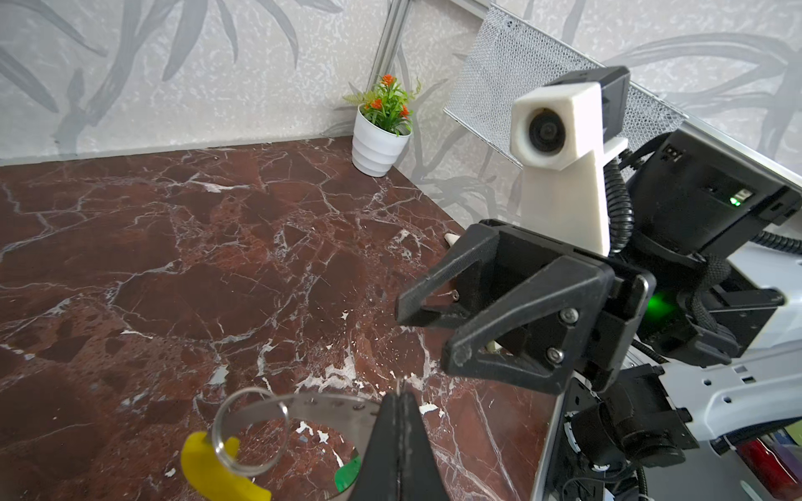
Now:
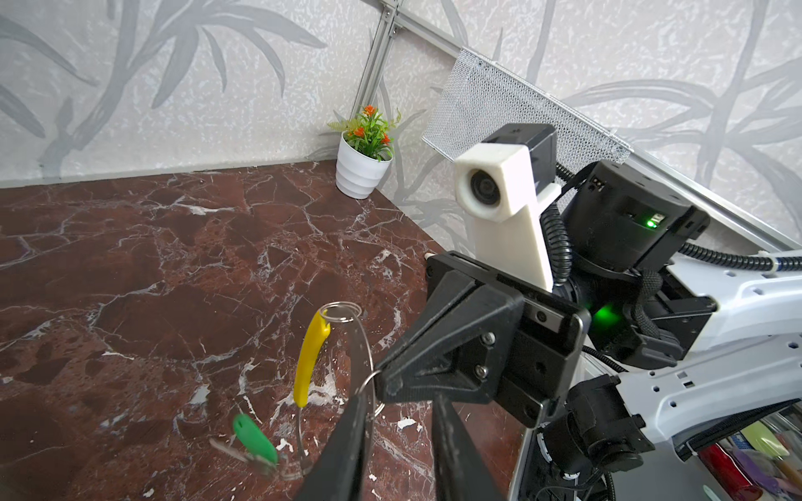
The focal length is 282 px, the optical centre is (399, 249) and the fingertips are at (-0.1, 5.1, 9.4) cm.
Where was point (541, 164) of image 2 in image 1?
[611, 108]
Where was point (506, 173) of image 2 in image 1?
[576, 109]
